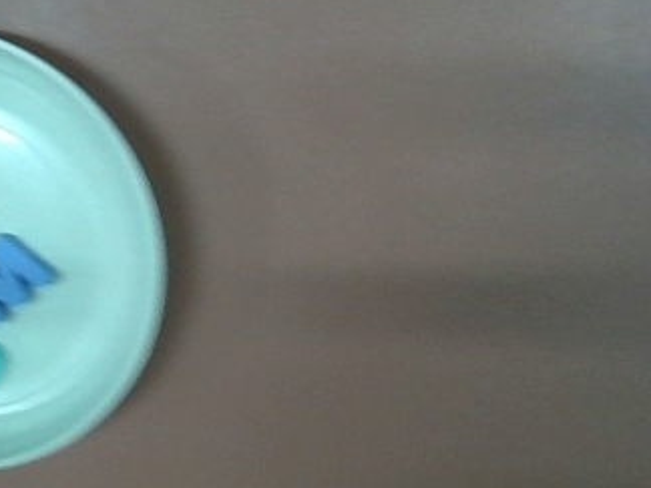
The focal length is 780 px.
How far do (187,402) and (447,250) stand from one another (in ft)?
0.459

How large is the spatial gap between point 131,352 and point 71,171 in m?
0.083

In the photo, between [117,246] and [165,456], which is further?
[165,456]

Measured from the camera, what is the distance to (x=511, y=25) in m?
0.335

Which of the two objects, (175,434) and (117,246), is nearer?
(117,246)

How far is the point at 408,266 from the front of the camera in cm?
35.7

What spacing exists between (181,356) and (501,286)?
15.0cm

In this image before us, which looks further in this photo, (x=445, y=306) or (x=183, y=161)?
(x=445, y=306)

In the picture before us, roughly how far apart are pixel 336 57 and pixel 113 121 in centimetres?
10.0

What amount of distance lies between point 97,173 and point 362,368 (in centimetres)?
15.0

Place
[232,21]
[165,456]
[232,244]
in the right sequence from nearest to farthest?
[232,21] < [232,244] < [165,456]

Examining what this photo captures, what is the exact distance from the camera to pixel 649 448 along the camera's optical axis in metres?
0.388

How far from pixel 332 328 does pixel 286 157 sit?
8.2 centimetres

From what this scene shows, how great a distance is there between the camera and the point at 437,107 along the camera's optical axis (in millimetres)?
341

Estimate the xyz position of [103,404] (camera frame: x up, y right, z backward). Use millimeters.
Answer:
(-71, -98, -336)

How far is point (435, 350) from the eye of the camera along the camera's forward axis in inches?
14.48

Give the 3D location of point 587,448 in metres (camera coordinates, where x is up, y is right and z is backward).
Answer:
(-0.098, 0.124, -0.385)

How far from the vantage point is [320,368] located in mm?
366

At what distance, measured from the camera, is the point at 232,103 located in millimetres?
334

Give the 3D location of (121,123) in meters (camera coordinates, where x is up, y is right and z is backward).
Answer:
(0.053, -0.089, -0.333)

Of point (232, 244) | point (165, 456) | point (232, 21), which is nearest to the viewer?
point (232, 21)

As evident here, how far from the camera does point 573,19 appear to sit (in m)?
0.337

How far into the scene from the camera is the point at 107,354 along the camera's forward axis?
342 mm
